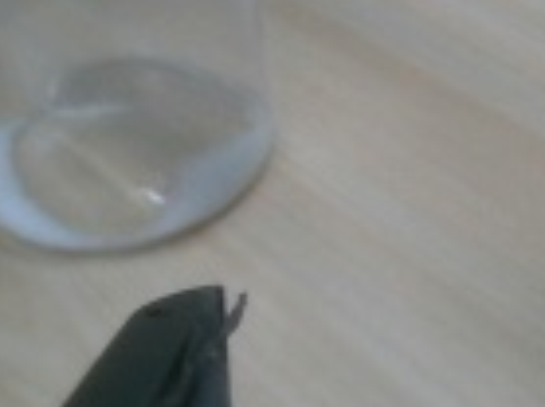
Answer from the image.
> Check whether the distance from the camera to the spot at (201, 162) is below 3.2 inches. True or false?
false
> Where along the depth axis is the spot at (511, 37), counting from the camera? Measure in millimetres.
253 millimetres
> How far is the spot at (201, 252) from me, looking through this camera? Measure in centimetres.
20.6 centimetres
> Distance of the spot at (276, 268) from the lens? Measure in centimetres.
20.0 centimetres
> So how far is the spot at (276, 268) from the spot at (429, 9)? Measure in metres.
0.111 metres
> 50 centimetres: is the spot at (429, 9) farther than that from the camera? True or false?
false
